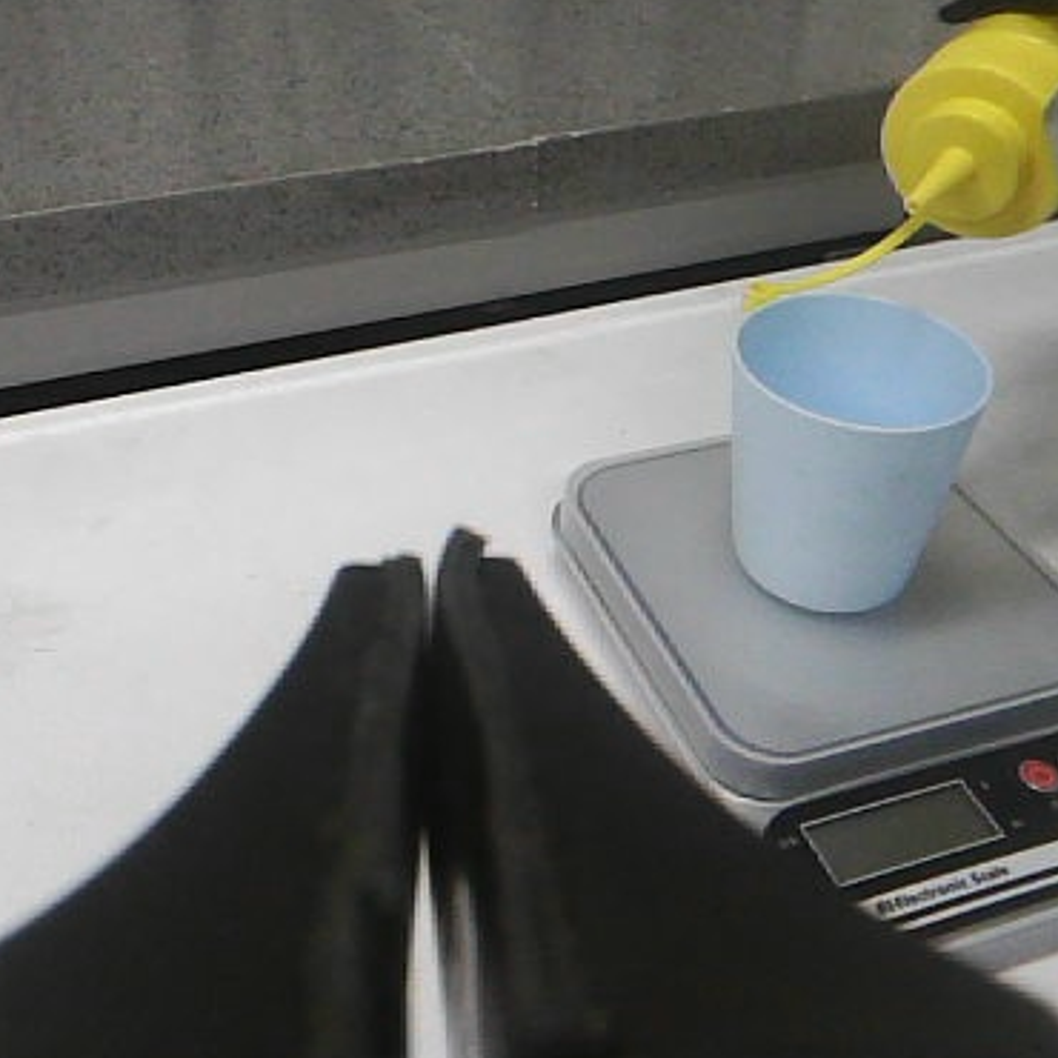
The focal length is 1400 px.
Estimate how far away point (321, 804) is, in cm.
7.8
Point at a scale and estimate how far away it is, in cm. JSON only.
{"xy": [947, 750], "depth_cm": 42.3}
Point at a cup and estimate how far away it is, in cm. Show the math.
Position in the image: (859, 390)
Endpoints: (857, 611), (863, 296)
Apparent size = sqrt((863 - 857)^2 + (611 - 296)^2) = 315 px
True size: about 10.2 cm
Depth = focal length * true size / apparent size = 1400 * 10.2 / 315 = 45.3 cm
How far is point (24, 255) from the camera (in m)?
0.570
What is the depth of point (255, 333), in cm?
63.8
